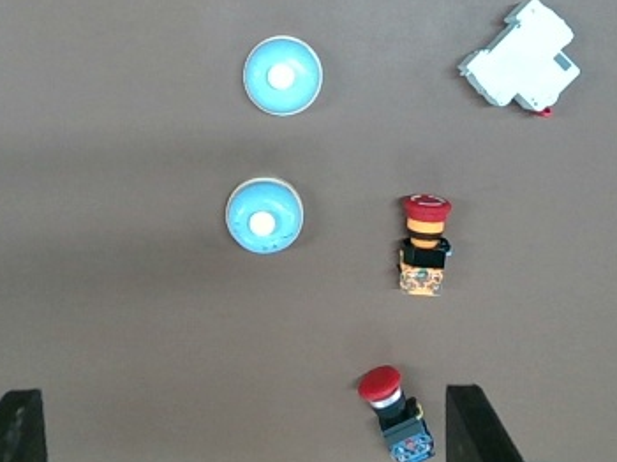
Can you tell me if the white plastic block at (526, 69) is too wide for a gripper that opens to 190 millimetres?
No.
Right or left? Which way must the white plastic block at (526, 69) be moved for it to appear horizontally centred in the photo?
Left.
